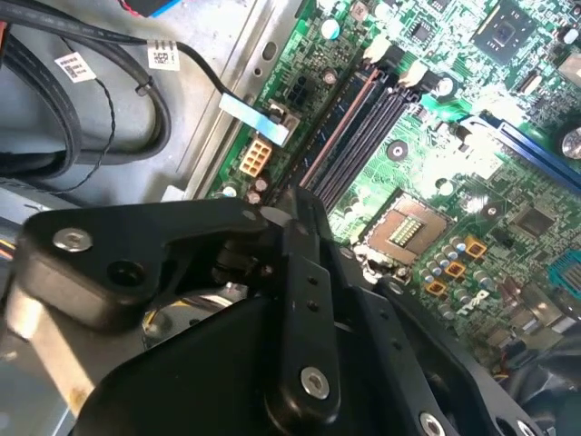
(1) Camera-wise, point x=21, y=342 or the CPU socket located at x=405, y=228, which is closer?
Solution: Point x=21, y=342.
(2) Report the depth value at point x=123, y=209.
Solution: 8.4 centimetres.
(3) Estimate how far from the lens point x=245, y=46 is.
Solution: 18.4 centimetres.
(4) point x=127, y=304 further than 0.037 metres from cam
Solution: Yes.
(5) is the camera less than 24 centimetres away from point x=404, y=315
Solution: Yes.
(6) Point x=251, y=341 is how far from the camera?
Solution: 7.5 centimetres.
